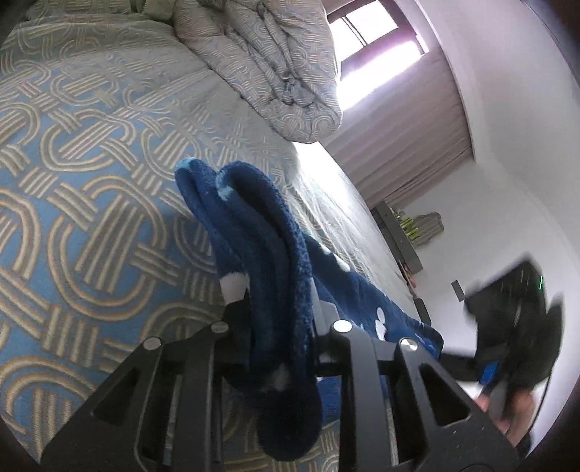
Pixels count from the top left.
At what distance from the camera does the spot at (439, 326) appear?
1) 587.7 in 2) 288.3 in 3) 69.4 in 4) 141.4 in
3)
From this vantage point, how far off is the spot at (235, 59)?
1) 34.4 in 2) 70.5 in 3) 16.8 in
3)
Would you say the spot at (425, 317) or the spot at (279, 102) is farther from the camera?
1) the spot at (425, 317) 2) the spot at (279, 102)
1)
Estimate depth: the spot at (233, 318).
1) 32.7 in 2) 7.2 in 3) 15.4 in 4) 3.4 in
4)
What's the distance from my viewpoint to the spot at (336, 116)?
1) 8.8 in 2) 13.7 in 3) 5.7 in 4) 21.2 in
4)
